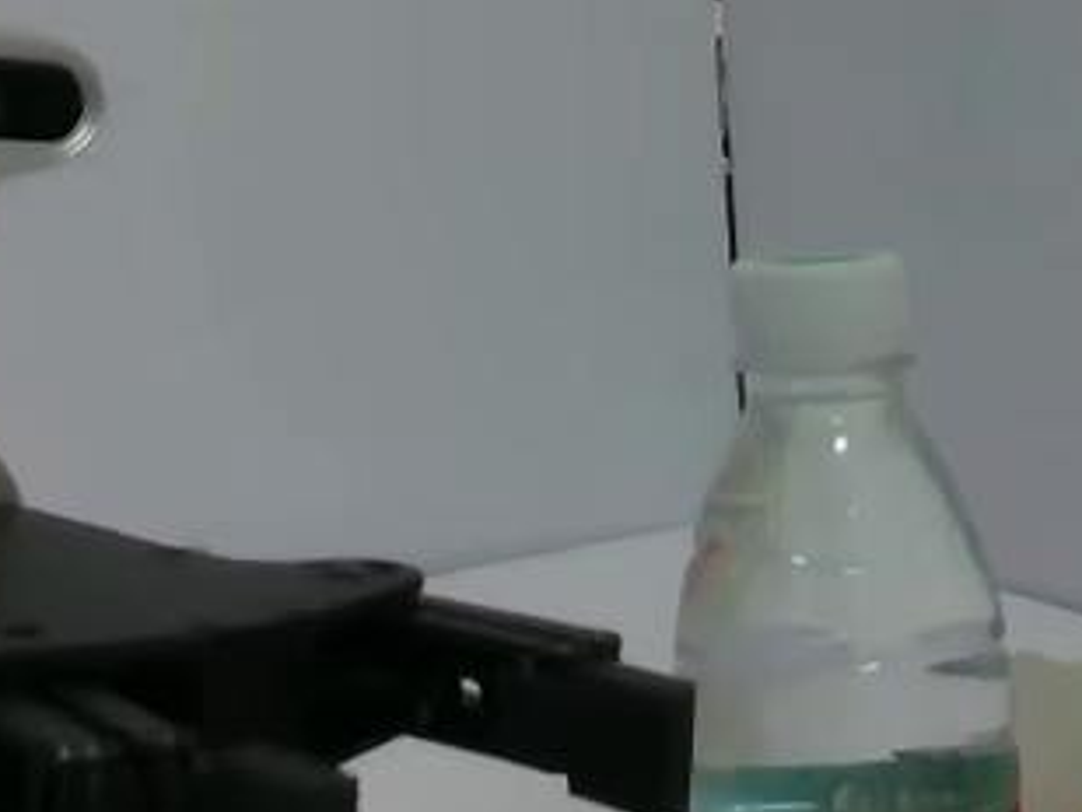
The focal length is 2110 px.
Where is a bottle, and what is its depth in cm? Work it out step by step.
Position in the image: (849, 659)
Endpoints: (681, 611), (996, 594)
Size in pixels = sqrt((996 - 681)^2 + (611 - 594)^2) = 315 px
Actual size: about 5.6 cm
Depth = focal length * actual size / size in pixels = 2110 * 5.6 / 315 = 37.5 cm
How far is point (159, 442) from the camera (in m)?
0.881
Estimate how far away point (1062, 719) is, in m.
0.526
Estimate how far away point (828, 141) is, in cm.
92.7
